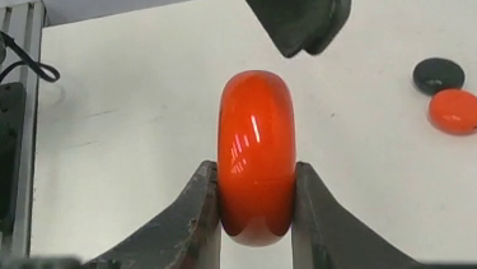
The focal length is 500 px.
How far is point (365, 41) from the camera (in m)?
0.57
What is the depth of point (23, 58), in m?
0.45
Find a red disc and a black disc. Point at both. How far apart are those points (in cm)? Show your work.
Red disc: pixel (257, 130), depth: about 12.2 cm
Black disc: pixel (435, 75), depth: about 48.1 cm
Offset across the image: about 17.4 cm
Depth offset = 48.1 - 12.2 = 35.9 cm
Distance = sqrt(offset across the image^2 + depth offset^2) = sqrt(17.4^2 + 35.9^2) = 39.9 cm
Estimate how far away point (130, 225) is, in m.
0.38
